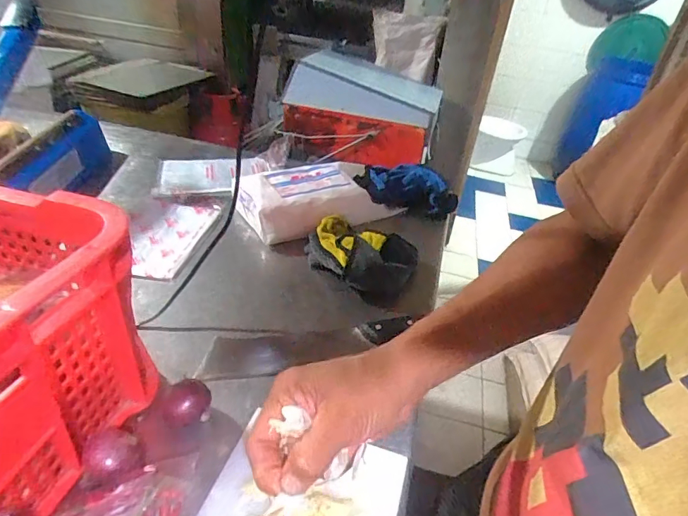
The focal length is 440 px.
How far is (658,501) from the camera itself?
0.208 metres

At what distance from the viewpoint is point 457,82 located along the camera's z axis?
1.582m

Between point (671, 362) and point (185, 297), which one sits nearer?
point (671, 362)

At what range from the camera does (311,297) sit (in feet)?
1.960

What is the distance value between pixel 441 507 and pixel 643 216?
0.295m

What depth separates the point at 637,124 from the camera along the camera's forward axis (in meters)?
0.297

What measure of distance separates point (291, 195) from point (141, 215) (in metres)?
0.234

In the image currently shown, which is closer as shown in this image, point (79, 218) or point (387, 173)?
point (79, 218)

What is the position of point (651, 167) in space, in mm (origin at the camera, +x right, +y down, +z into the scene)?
(193, -57, 271)

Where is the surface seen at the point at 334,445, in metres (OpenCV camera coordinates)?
(-0.005, 0.114, 0.271)

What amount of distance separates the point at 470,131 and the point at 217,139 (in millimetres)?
1272

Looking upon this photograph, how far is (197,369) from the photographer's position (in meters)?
0.473

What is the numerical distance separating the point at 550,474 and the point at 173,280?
49.6 centimetres

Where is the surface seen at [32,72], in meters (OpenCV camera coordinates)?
(-0.804, -0.481, 1.189)

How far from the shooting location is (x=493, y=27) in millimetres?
1522

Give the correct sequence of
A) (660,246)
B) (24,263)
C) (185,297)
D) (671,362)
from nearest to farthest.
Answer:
(671,362) → (660,246) → (24,263) → (185,297)

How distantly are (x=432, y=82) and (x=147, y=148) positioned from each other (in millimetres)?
1153

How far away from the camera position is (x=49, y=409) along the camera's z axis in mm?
328

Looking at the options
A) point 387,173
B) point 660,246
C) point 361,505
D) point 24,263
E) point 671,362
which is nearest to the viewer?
point 671,362

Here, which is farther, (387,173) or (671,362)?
(387,173)

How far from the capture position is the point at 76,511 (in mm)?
323

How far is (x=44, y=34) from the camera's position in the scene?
2047mm

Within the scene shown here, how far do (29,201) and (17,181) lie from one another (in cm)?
42.1
